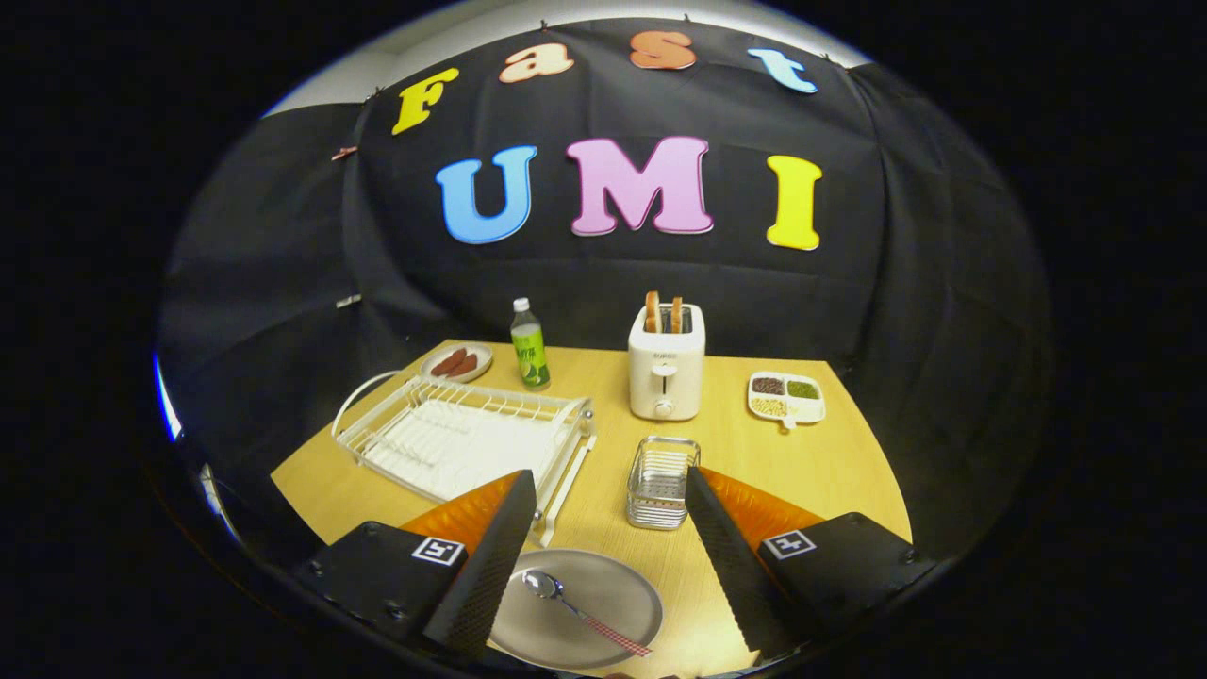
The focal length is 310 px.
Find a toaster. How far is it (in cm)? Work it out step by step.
Pixel: (664, 352)
Edges: (629, 362), (702, 362)
Span in the image = 702 - 629 = 73 px
True span ≈ 11.3 cm
Depth = focal length · true span / span in the image = 310 · 11.3 / 73 = 48.0 cm
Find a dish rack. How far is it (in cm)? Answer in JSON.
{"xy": [450, 435], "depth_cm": 46.8}
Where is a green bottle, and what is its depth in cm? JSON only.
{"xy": [525, 326], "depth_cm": 55.6}
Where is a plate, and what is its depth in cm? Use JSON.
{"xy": [479, 350], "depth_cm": 76.1}
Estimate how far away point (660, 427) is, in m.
0.503
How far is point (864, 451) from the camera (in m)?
0.356
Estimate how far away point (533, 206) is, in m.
0.678
